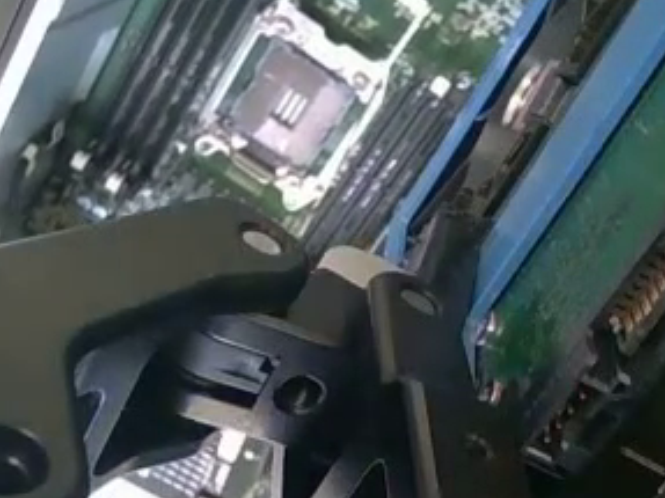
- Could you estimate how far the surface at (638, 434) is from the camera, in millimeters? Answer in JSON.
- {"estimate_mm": 103}
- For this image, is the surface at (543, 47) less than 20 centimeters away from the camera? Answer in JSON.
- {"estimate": true}
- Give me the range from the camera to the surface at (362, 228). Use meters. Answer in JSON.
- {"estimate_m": 0.543}
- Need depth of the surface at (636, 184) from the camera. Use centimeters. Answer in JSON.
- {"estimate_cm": 10.8}
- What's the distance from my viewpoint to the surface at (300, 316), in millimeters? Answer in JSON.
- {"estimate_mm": 114}
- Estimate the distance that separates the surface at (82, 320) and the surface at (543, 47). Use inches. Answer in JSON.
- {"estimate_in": 4.1}
